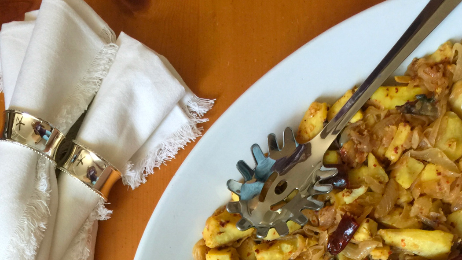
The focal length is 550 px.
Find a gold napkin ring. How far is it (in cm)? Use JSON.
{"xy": [31, 133], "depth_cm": 39.9}
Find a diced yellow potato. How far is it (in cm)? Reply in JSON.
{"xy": [419, 241], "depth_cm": 35.4}
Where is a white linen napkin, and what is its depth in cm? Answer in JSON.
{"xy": [133, 148], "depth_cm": 42.1}
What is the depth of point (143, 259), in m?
0.378
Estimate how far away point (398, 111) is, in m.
0.378
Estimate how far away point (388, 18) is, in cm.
36.6
